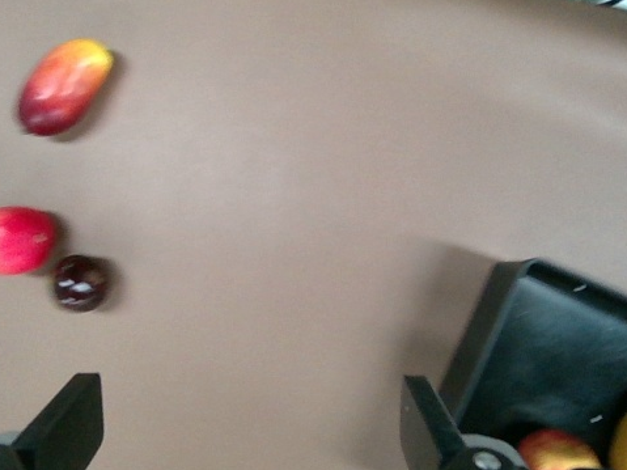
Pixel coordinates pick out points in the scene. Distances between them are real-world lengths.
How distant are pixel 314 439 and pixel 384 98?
1.201 ft

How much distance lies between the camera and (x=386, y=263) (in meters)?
0.536

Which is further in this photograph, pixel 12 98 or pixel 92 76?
pixel 12 98

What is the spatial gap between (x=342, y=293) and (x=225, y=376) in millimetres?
155

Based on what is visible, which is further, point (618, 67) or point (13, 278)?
point (13, 278)

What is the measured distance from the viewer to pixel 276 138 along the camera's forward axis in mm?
537

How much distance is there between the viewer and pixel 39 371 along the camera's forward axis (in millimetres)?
563

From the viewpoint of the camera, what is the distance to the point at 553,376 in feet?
1.735

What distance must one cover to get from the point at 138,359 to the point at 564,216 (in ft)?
1.555

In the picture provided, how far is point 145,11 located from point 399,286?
0.408 meters

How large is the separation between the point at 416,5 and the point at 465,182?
0.192 metres

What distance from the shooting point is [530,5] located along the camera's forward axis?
1.703 feet

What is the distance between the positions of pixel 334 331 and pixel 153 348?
0.199 meters

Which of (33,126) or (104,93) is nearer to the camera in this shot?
(33,126)

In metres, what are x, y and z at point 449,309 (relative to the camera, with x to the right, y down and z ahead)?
(0.139, 0.076, 0.534)

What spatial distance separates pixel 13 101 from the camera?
55.3cm

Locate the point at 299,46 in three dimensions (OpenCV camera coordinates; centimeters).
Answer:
(-1.6, -20.2, 53.3)

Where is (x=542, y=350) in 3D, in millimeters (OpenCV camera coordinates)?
(230, 115, 528)

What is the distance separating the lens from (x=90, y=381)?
143mm

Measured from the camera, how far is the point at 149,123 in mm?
544

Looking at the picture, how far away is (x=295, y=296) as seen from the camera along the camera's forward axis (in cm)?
54.3
